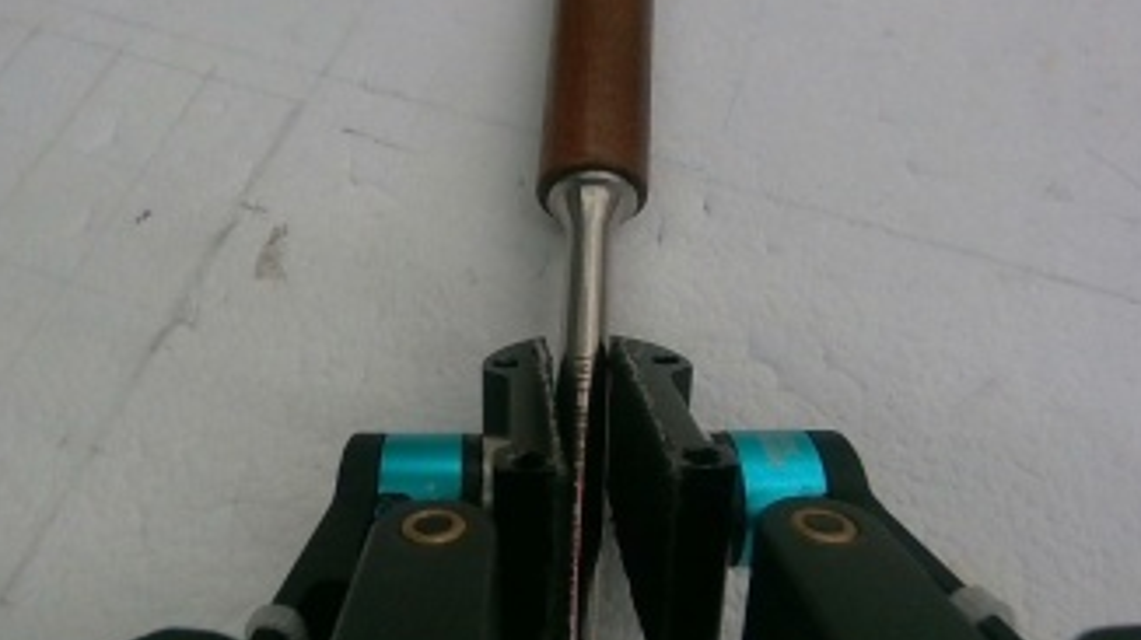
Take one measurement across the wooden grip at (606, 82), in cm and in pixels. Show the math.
True span ≈ 1.5 cm
Opposite edges: (549, 81), (647, 83)
Span in pixels = sqrt((647 - 549)^2 + (83 - 81)^2) = 98 px
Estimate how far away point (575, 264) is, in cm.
10.3
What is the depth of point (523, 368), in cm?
9.4
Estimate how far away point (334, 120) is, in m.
0.141
